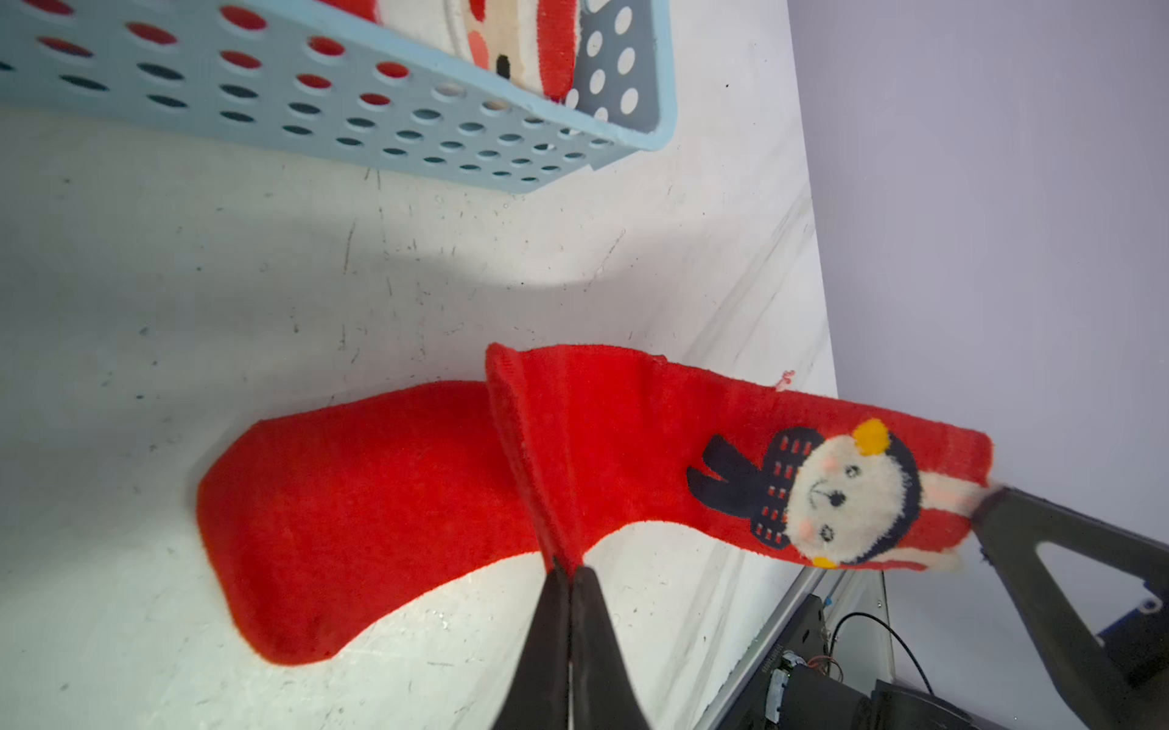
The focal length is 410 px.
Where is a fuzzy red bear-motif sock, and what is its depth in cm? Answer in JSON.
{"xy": [363, 500], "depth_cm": 15.2}
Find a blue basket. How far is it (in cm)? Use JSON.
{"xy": [143, 62], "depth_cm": 9.3}
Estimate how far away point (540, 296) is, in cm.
21.5
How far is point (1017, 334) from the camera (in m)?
0.413
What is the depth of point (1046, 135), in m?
0.370
